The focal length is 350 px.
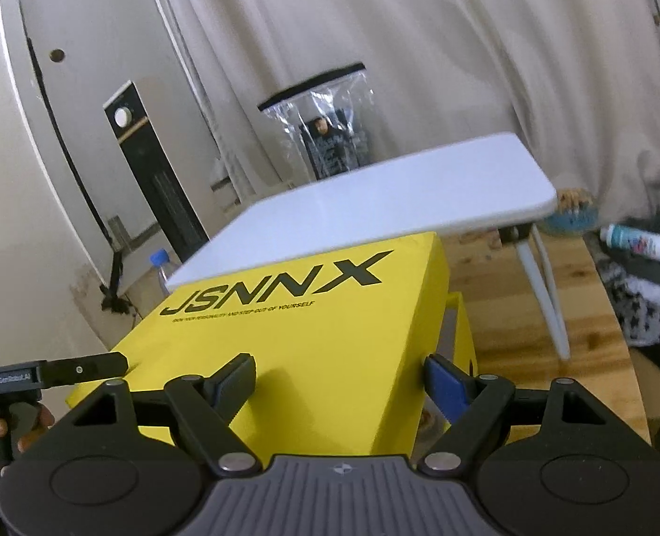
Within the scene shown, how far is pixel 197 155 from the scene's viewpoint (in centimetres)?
93.0

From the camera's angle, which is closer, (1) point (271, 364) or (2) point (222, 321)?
(1) point (271, 364)

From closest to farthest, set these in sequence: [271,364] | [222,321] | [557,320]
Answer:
[271,364] < [222,321] < [557,320]

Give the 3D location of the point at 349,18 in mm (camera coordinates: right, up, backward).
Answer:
(39, 578, -660)

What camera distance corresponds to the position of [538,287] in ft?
0.879

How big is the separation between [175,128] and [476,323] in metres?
0.637

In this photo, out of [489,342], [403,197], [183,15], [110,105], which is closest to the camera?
[403,197]

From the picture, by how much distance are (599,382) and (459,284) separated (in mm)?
283

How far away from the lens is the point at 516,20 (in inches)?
20.34

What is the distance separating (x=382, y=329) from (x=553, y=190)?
0.635ft

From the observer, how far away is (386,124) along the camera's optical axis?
0.783 m

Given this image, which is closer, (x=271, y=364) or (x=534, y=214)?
(x=271, y=364)

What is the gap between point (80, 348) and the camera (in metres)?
0.580

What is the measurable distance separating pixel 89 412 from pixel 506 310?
475mm

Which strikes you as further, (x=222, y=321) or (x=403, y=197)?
(x=403, y=197)

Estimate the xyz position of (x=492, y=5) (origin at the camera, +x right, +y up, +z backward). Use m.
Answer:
(0.331, 0.556, -0.520)

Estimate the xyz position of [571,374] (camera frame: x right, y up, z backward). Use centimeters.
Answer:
(26.0, -11.3, -29.9)

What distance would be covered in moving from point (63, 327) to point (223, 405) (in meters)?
0.690

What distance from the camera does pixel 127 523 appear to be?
35mm

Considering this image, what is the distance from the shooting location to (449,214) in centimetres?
26.6

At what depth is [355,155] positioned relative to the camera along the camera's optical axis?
81.0 centimetres

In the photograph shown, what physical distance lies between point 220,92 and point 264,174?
0.276 m

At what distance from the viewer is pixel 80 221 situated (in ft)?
2.019
